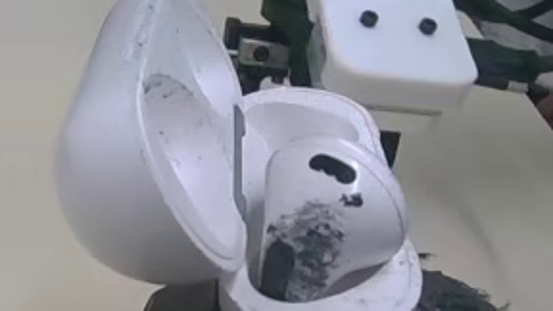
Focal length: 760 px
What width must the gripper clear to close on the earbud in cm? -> 1.4
